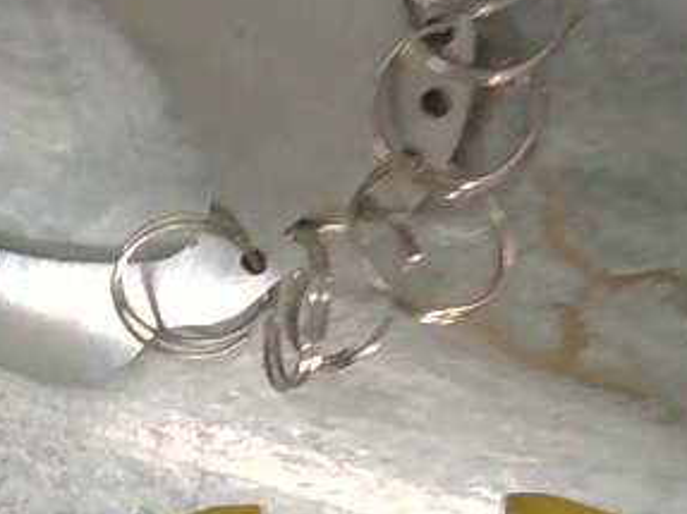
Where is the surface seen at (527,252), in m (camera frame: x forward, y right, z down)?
(0.129, 0.026, -0.001)

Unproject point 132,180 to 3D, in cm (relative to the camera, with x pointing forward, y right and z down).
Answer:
(14.9, -3.3, -1.2)

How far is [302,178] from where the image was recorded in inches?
5.46

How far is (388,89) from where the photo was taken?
13.2cm

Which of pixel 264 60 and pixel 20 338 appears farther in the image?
pixel 20 338

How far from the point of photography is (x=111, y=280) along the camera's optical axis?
0.153 metres

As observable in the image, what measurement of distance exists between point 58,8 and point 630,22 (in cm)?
8.8

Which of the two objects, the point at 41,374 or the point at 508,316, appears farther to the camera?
the point at 41,374

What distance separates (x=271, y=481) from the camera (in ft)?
0.489

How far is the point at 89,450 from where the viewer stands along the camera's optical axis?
0.525ft

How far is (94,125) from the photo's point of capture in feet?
0.490

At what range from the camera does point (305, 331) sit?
0.469ft

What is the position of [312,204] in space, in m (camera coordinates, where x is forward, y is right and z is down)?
(0.139, -0.005, -0.008)

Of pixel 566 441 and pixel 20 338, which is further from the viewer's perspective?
pixel 20 338

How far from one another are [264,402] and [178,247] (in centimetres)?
2.8

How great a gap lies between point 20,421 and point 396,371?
2.71 inches

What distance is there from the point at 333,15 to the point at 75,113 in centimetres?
4.6

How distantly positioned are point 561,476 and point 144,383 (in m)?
0.067

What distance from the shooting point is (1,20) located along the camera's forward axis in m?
0.152

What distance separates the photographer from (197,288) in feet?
0.485
